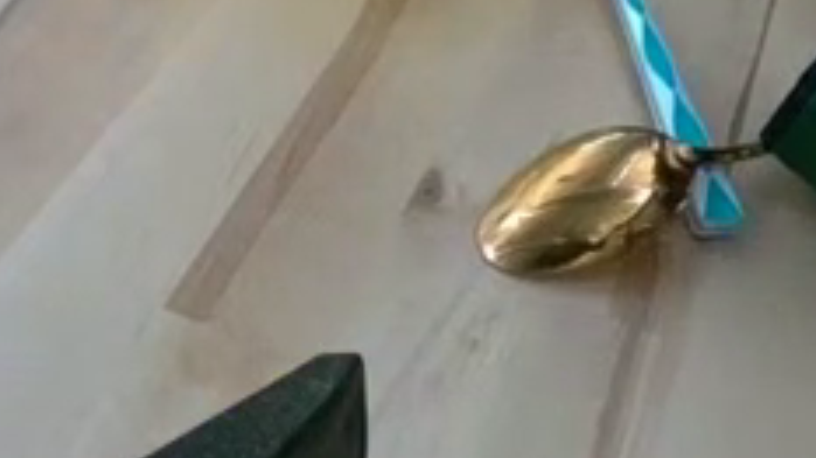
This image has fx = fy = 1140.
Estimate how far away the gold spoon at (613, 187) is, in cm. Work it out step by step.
True size ≈ 3.5 cm
Opposite edges: (578, 136), (646, 234)
Size in pixels = √((646 − 578)² + (234 − 136)²) = 119 px
Depth = focal length × true size ÷ size in pixels = 1140 × 3.5 ÷ 119 = 33.5 cm
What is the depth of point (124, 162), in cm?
31.9
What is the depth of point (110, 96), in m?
0.333
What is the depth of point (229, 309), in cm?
29.4
